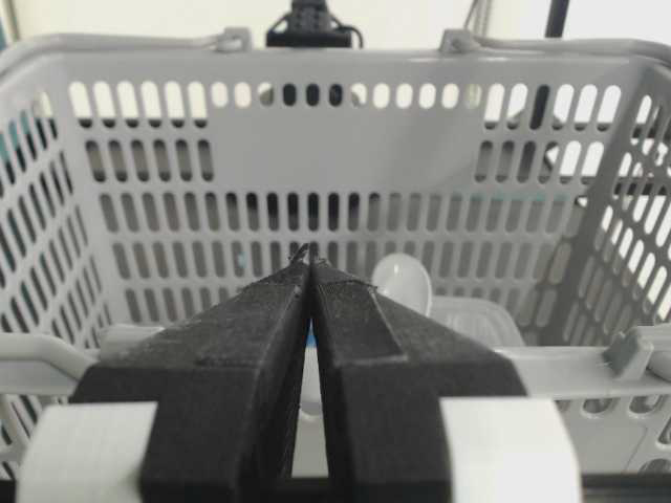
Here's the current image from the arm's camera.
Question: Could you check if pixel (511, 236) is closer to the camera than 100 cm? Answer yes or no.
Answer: yes

